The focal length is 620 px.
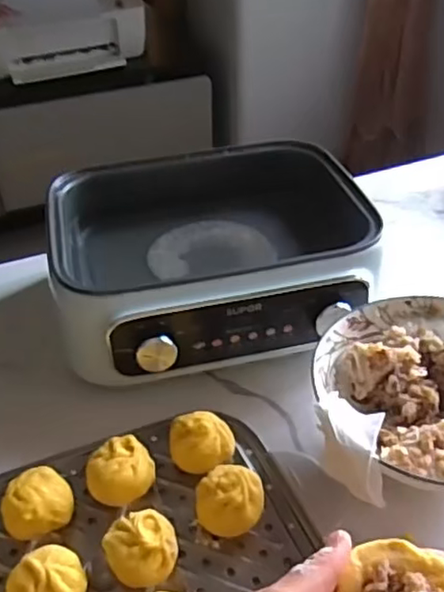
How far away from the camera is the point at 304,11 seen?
1487 mm

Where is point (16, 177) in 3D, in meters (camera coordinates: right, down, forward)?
(-0.487, -0.279, 1.493)

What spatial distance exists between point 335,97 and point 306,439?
1241 mm

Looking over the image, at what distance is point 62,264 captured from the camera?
22.65 inches

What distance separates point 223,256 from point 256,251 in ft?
0.119

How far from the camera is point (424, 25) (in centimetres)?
146.0

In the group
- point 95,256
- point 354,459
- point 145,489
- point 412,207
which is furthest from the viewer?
point 412,207

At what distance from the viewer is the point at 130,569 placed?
42.0cm

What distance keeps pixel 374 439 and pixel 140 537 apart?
179 millimetres

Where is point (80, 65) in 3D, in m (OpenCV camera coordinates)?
(-0.329, -0.532, 1.486)

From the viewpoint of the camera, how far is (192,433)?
19.58 inches

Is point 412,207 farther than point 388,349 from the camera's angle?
Yes

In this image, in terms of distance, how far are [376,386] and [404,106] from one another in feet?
3.955

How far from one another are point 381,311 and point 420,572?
0.290 m

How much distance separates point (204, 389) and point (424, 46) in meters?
1.204

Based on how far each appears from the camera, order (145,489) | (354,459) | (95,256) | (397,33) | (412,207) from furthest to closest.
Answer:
(397,33) > (412,207) > (95,256) > (145,489) > (354,459)

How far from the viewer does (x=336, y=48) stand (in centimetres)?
154.9

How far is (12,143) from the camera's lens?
4.802ft

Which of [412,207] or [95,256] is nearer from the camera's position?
[95,256]

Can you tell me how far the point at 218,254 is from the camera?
67.7 centimetres

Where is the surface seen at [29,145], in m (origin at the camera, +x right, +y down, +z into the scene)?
(-0.451, -0.350, 1.486)

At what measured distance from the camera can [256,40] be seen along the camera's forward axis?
147.4cm
